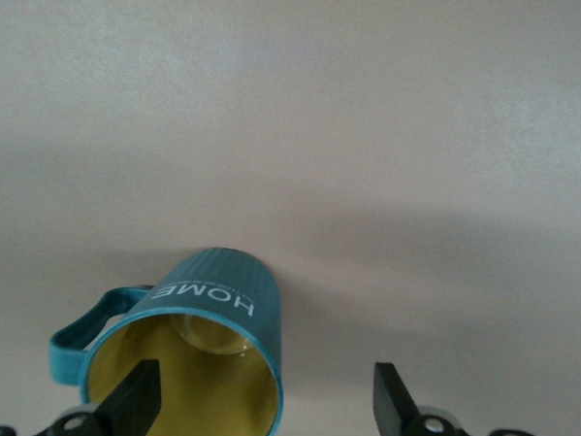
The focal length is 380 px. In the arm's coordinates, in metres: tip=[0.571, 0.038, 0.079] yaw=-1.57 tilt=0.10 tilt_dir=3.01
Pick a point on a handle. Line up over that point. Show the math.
Handle: at (67, 344)
Where the gripper would land: (270, 371)
Error right in the image ≈ -0.090 m
Error up in the image ≈ 0.011 m
Image right, in the arm's axes = (cos(yaw), sin(yaw)) = (cos(-1.57), sin(-1.57)) = (0.001, -1.000)
Image up, in the arm's axes = (-sin(yaw), cos(yaw)) = (1.000, 0.001)
Move = error right × image right + error up × image up = -0.090 × (0.001, -1.000) + 0.011 × (1.000, 0.001) = (0.011, 0.090) m
Target = tip + move = (0.571, 0.038) + (0.011, 0.090) = (0.582, 0.128) m
Distance to move = √(0.011² + 0.090²) = 0.091 m
Lined up before moving (within 0.02 m)? 0.091 ≥ 0.02, so no
